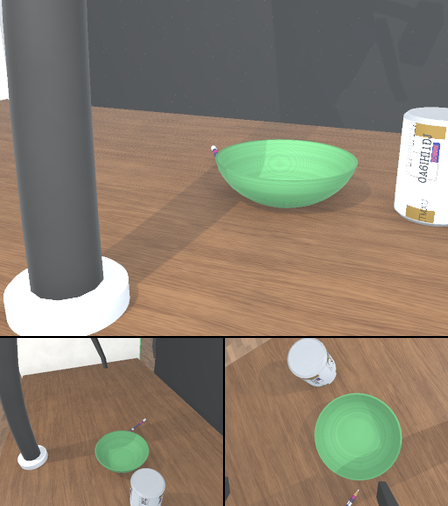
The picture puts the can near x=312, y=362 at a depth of 35.5 centimetres.
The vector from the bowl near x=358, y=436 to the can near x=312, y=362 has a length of 18.4 centimetres.
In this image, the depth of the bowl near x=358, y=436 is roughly 44.9 centimetres.
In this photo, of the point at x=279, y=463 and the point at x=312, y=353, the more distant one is the point at x=279, y=463.
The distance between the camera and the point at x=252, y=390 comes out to 49.4 centimetres.
